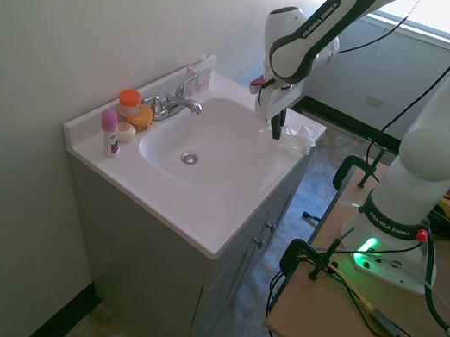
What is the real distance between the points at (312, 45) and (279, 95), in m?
0.23
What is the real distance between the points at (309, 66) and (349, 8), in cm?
12.9
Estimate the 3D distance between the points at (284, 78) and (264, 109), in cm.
12.8
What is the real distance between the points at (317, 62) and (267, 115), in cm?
18.6
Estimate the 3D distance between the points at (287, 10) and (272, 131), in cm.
32.7
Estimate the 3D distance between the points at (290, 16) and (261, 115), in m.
0.23
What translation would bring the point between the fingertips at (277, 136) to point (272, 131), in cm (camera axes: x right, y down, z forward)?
-1.6, -1.4, -1.6
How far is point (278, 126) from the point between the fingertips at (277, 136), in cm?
4.7
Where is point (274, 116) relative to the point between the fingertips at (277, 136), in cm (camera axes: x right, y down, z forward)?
-2.0, -5.0, -5.7
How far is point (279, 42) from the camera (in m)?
0.70
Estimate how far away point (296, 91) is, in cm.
94.1
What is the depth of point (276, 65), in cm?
71.4
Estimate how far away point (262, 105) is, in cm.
83.6
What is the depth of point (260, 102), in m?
0.83
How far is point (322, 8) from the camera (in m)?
0.62
